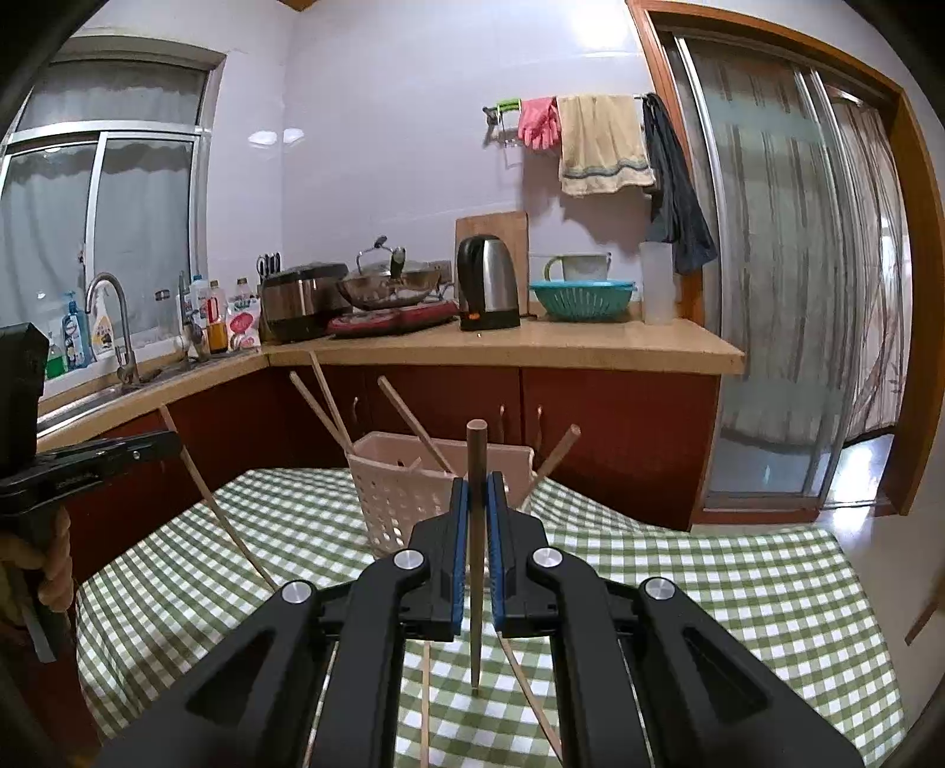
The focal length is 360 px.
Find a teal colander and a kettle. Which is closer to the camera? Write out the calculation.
Teal colander: pixel (566, 299), depth ≈ 86.7 cm
Kettle: pixel (484, 262), depth ≈ 78.2 cm
Compare the depths: 78.2 < 86.7
Answer: kettle
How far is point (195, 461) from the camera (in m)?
0.693
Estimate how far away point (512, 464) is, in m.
0.344
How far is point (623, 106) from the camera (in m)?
0.766
